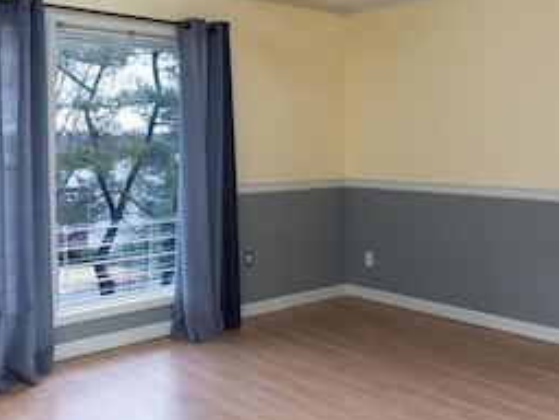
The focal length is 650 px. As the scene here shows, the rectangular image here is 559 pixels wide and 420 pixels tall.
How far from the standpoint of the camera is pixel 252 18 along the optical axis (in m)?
5.01

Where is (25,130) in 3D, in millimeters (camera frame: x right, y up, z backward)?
(-1461, 454, -3483)

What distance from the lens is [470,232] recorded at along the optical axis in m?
5.30

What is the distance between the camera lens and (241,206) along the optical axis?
16.6ft

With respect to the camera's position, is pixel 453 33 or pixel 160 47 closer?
pixel 160 47

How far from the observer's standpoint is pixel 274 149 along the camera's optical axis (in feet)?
17.4

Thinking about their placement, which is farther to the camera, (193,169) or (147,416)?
(193,169)

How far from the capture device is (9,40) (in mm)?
3384

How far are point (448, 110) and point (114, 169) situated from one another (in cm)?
269

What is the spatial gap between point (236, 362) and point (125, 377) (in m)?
0.74

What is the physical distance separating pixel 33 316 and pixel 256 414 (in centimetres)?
135

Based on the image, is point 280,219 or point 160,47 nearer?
point 160,47

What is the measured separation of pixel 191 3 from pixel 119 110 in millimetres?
986

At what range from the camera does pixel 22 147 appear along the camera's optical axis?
3.48m

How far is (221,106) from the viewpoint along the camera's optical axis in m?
4.62

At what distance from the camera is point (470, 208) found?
5.30m

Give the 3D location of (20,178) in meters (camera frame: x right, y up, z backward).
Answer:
(-1.49, 0.18, -3.50)

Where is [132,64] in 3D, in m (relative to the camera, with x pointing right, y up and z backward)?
(-1.02, 1.00, -4.28)

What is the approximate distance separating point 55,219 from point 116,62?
114cm

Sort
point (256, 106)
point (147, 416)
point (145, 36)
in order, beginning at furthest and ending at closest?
point (256, 106)
point (145, 36)
point (147, 416)

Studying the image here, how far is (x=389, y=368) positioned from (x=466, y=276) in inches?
54.7

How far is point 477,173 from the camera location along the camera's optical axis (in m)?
5.25

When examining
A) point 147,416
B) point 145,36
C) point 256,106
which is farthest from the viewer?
point 256,106
